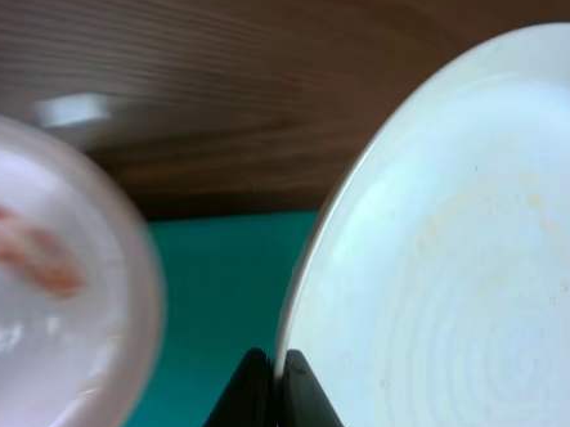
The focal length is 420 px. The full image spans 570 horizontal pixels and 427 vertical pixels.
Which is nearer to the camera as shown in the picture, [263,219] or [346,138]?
[263,219]

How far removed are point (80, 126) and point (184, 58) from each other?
2.76 inches

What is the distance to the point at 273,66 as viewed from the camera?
27.2cm

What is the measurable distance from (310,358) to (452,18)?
38.3 cm

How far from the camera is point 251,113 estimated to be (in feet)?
0.870

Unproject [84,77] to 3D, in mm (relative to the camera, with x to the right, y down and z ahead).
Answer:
(-100, -67, 205)

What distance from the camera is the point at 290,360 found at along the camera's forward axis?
0.084 metres

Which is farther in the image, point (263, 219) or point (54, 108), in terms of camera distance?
point (263, 219)

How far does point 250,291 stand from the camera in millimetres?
272

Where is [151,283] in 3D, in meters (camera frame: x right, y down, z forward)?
(-0.073, 0.038, 0.225)

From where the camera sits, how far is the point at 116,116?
0.216 meters

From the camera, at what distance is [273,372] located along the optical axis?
8.6 cm

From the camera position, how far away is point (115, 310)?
0.688 ft

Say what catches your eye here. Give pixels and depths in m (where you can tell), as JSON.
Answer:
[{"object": "turquoise tray", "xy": [221, 284], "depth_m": 0.258}, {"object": "raised white plate", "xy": [503, 272]}]

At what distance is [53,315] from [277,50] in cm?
20.3

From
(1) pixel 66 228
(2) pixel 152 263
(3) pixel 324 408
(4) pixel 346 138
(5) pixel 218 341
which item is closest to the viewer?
(3) pixel 324 408

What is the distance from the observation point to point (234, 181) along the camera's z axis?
0.859 ft

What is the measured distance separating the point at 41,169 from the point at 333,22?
21.7cm
